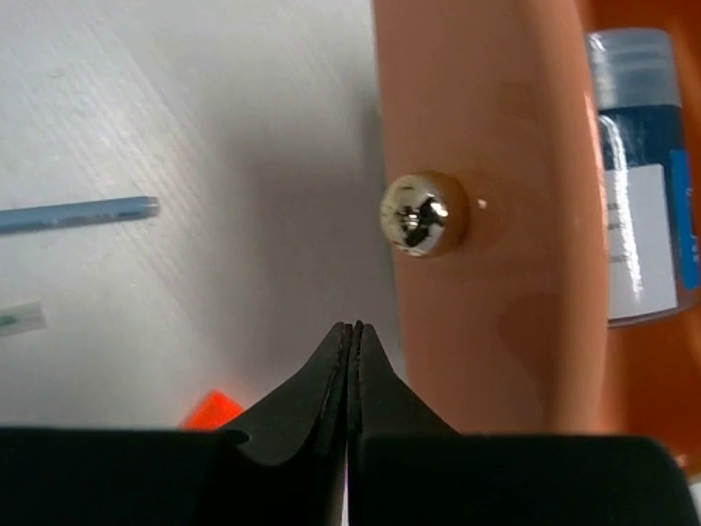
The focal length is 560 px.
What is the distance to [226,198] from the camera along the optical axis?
1.072 ft

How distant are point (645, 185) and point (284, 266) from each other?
0.239 metres

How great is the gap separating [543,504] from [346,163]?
336 mm

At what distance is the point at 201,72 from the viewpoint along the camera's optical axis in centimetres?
32.2

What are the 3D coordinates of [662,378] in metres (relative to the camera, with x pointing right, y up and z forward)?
(0.114, -0.042, 0.196)

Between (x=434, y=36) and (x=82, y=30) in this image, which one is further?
(x=82, y=30)

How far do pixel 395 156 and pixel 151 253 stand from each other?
18.5 centimetres

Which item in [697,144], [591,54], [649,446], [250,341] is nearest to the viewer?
[649,446]

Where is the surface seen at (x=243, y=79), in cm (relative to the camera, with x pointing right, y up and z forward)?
(-6.3, 10.8, 33.2)

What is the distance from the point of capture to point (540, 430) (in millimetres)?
126

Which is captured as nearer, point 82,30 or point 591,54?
point 591,54

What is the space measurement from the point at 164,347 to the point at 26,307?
0.070 metres

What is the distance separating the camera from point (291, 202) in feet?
1.124

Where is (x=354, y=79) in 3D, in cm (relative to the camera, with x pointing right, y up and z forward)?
(0.3, 11.8, 36.1)

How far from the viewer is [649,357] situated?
0.640ft

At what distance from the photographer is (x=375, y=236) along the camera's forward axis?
0.365 metres

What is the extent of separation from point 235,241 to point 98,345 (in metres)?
0.092

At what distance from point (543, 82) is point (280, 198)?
0.786 feet

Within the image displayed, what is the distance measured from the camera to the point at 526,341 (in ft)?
0.419

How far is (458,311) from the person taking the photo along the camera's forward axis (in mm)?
153

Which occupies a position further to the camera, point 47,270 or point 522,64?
point 47,270

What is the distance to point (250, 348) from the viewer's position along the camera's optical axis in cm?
33.1

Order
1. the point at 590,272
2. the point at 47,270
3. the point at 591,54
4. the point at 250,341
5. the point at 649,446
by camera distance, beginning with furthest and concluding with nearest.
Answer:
the point at 250,341 → the point at 47,270 → the point at 591,54 → the point at 590,272 → the point at 649,446
